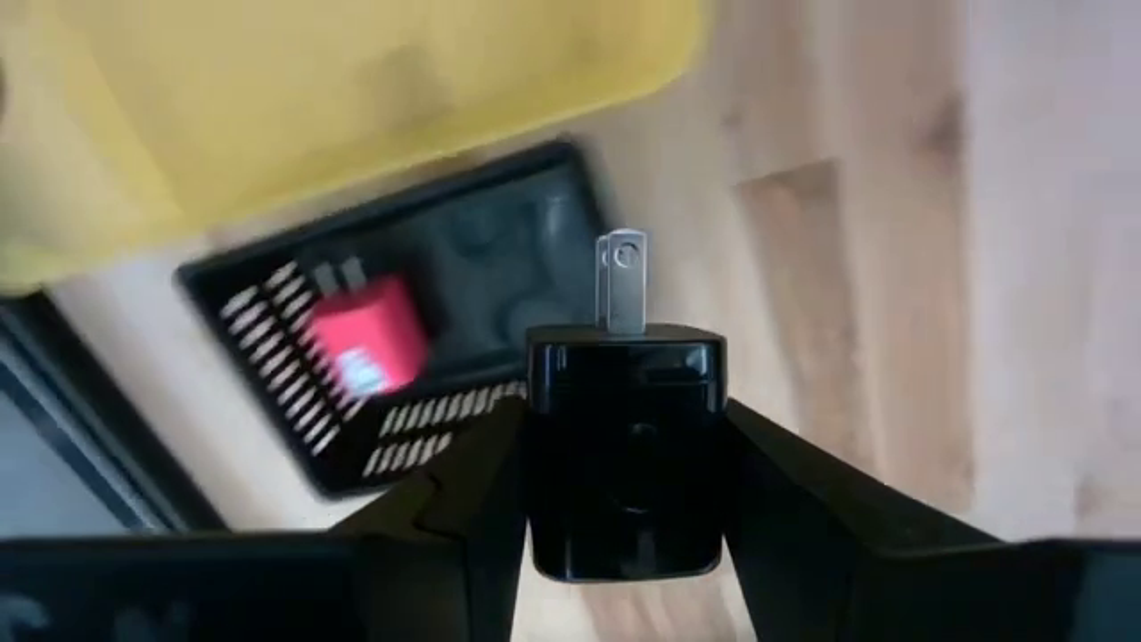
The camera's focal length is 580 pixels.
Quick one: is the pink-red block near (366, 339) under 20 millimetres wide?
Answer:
No
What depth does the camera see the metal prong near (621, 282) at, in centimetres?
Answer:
9.5 centimetres
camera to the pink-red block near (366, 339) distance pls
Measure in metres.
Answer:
0.227 metres
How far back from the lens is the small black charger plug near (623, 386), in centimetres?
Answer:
8.8 centimetres
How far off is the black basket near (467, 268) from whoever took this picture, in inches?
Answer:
9.7 inches
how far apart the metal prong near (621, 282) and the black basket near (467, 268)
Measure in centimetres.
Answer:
16.1 centimetres
